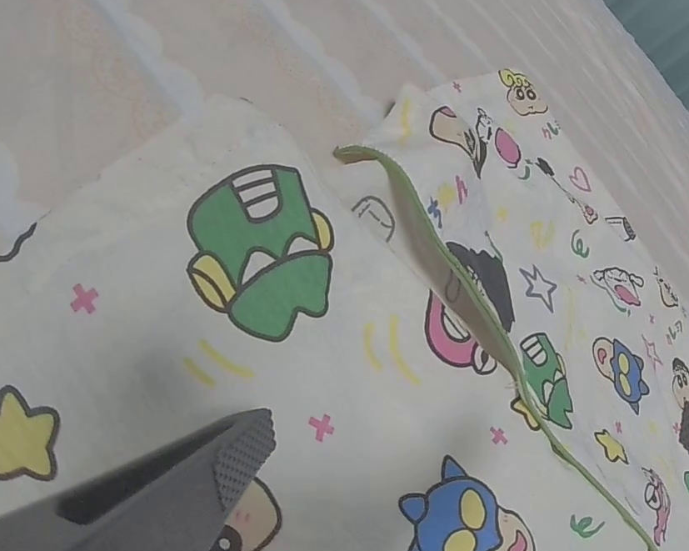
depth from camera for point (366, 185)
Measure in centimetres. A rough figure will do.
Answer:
~18 centimetres
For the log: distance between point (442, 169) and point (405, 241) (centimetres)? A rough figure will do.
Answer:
~3 centimetres
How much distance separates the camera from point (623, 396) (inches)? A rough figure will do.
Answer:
~9 inches
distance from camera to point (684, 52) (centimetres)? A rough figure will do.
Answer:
~96 centimetres
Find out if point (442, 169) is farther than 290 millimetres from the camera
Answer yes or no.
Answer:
no
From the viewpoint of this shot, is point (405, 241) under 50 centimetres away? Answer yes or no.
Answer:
yes
